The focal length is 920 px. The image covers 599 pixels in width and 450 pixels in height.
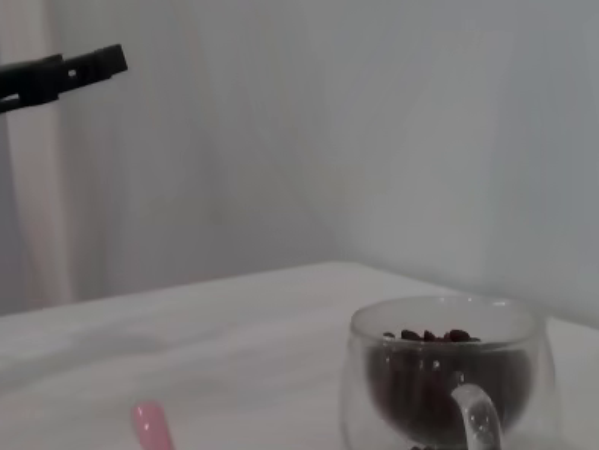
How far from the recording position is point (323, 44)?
0.818m

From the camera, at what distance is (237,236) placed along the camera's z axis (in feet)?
3.276

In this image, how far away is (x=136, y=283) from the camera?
1219mm

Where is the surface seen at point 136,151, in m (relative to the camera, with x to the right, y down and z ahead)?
(-0.201, -0.091, 1.143)

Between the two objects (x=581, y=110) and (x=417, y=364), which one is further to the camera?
(x=581, y=110)

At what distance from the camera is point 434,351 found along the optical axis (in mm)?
372

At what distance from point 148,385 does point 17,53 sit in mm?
808

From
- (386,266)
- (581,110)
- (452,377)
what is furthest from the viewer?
(386,266)

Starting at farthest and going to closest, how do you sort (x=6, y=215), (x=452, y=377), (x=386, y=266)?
(x=6, y=215) → (x=386, y=266) → (x=452, y=377)

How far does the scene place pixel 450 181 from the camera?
0.724 metres

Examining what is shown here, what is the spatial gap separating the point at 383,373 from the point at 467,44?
0.362 metres

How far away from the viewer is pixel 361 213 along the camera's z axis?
82.3 cm

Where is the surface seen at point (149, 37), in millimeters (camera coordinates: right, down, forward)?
(-171, -215, 1062)

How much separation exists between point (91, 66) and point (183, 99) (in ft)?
1.748

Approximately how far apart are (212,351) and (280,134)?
329 millimetres

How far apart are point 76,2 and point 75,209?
299 mm

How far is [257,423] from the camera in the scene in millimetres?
500

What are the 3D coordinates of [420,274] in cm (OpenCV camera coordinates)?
(10.2, 4.2, 77.4)

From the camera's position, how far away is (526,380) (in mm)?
386

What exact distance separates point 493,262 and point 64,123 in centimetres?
77.2

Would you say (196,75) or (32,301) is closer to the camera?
(196,75)

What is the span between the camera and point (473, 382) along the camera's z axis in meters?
0.373

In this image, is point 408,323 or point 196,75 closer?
point 408,323
